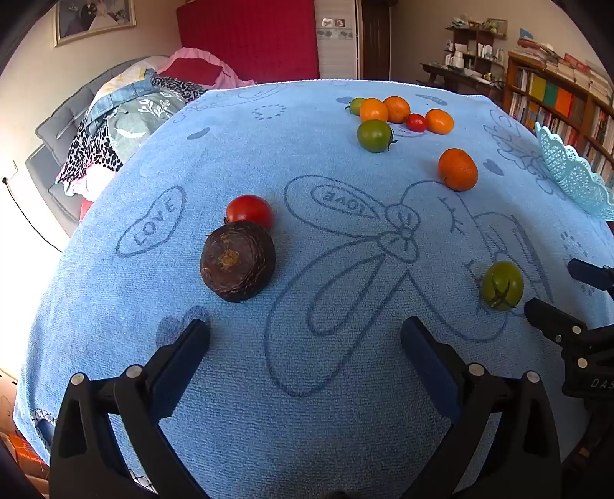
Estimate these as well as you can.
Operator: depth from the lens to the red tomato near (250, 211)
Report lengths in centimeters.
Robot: 13.2 cm
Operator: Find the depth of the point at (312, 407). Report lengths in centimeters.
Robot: 8.7 cm
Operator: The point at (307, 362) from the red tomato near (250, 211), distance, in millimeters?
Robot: 87 mm
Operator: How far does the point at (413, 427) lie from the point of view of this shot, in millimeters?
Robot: 76 mm
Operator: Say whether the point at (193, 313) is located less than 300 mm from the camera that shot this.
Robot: Yes
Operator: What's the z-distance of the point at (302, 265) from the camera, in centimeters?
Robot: 13.3 cm
